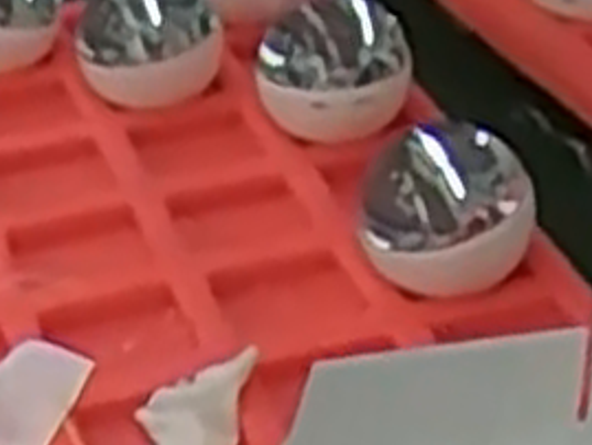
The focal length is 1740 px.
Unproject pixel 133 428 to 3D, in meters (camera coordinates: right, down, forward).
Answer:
(-0.067, 0.085, 0.717)

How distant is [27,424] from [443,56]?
419 millimetres

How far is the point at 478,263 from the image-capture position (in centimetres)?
77.0

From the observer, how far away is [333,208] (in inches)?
33.00

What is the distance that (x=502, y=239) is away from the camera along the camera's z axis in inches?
30.93

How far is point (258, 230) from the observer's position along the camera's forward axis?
83.7cm

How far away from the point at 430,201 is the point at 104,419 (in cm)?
17.2

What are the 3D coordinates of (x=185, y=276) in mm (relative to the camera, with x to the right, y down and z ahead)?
(-50, 25, 794)

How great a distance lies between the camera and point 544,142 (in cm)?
96.3

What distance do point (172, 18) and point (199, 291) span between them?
15.3 centimetres

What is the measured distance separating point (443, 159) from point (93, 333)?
0.583 feet

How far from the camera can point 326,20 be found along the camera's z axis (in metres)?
0.881

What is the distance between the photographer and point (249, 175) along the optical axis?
2.928 ft

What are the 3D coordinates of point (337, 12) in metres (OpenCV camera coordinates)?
(0.021, -0.105, 0.879)

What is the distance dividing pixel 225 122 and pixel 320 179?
91 mm

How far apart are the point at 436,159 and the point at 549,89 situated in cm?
20.1

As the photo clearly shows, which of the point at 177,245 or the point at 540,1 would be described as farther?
the point at 540,1

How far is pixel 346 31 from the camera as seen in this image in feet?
2.861

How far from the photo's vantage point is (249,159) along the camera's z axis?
0.899 metres

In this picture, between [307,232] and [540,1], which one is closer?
[307,232]

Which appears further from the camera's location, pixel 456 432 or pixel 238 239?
pixel 238 239

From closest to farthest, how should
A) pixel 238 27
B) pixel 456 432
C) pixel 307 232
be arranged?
pixel 456 432
pixel 307 232
pixel 238 27

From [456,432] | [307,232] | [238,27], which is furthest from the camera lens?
[238,27]
